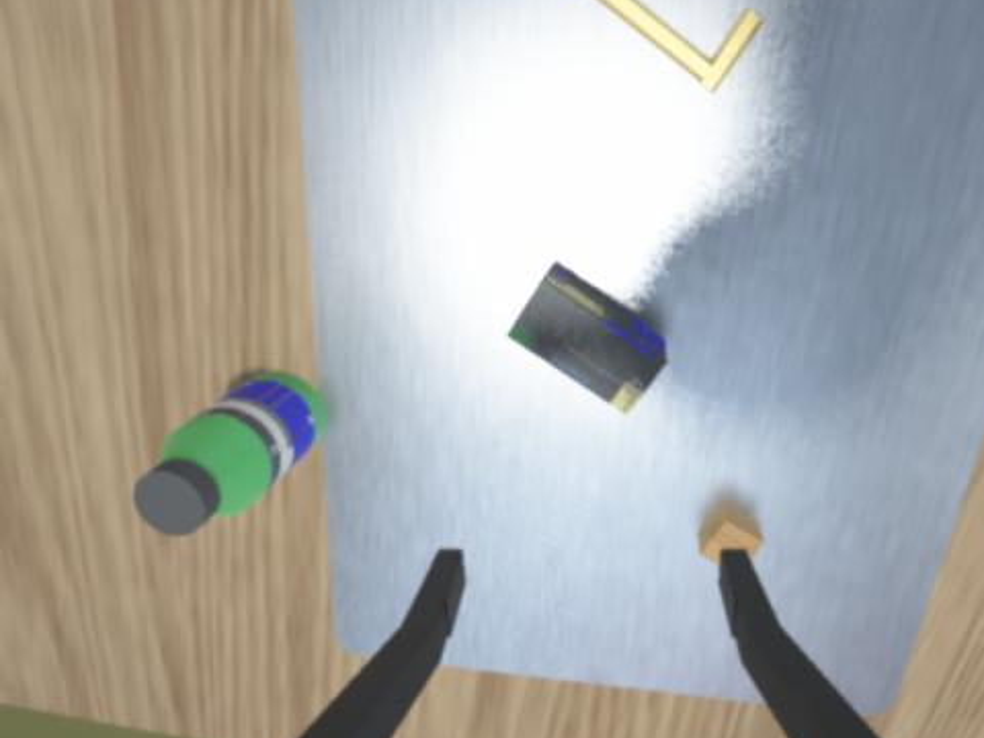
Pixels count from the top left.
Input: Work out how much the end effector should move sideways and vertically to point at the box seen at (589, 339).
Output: left by 0.3 centimetres; up by 0.6 centimetres
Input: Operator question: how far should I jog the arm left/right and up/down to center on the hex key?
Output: right by 2.4 centimetres; up by 12.9 centimetres
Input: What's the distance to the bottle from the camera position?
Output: 33.0 centimetres
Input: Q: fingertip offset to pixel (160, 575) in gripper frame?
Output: left by 26.5 centimetres; down by 15.8 centimetres; forward by 23.0 centimetres
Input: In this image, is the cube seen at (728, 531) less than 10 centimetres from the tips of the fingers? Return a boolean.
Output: false
